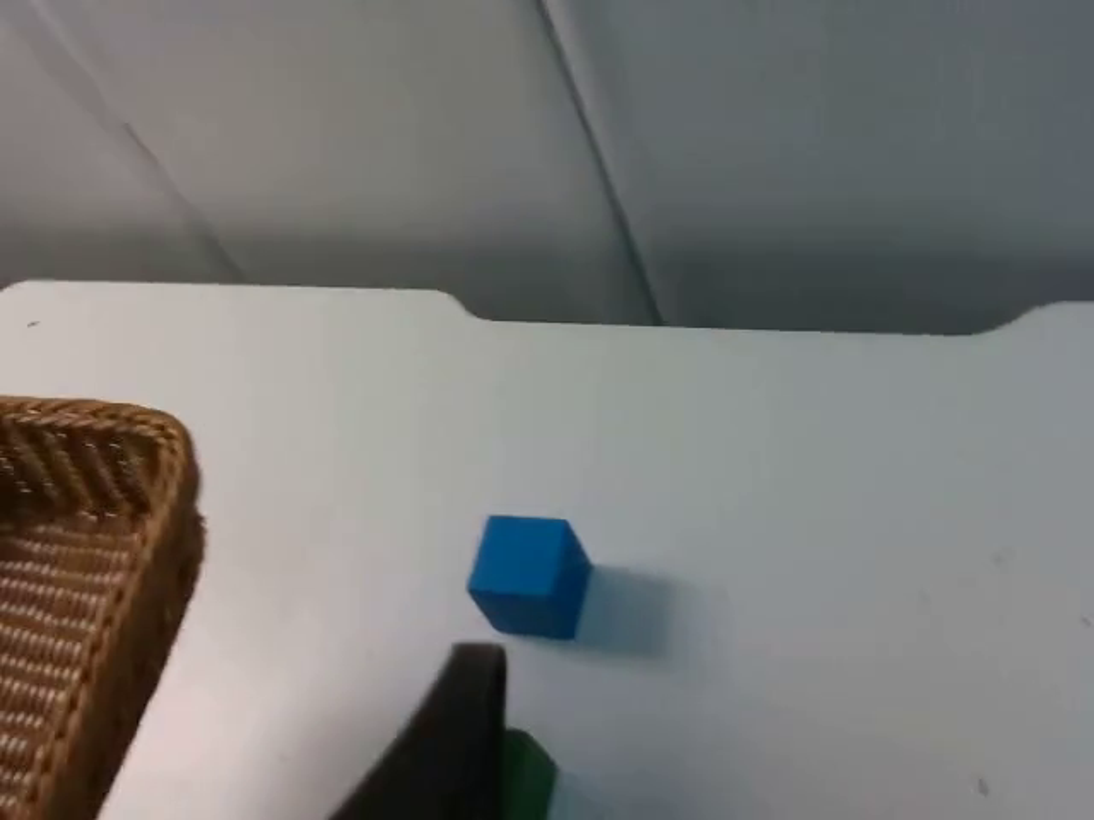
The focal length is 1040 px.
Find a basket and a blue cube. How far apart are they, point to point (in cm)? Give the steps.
Basket: pixel (86, 566), depth: about 51.9 cm
Blue cube: pixel (527, 576), depth: about 57.0 cm
Gap across the image: about 21.7 cm
Depth gap = 57.0 - 51.9 = 5.1 cm
Distance = sqrt(gap across the image^2 + depth gap^2) = sqrt(21.7^2 + 5.1^2) = 22.3 cm
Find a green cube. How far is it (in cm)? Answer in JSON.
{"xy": [532, 774], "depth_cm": 52.4}
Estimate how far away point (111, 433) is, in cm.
49.2
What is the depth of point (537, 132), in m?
0.716
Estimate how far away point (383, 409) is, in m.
0.763
